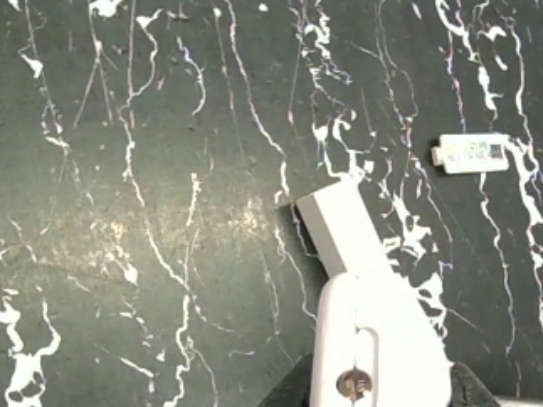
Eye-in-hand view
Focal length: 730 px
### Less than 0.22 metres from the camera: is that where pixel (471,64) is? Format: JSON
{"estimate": false}

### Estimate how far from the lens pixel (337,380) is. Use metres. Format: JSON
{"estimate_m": 0.105}

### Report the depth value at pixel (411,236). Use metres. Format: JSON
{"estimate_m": 0.427}

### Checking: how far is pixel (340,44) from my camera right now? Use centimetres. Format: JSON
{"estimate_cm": 43.0}

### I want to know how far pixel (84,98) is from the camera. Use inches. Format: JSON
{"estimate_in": 14.6}

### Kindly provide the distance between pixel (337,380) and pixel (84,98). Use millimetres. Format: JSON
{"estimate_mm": 293}

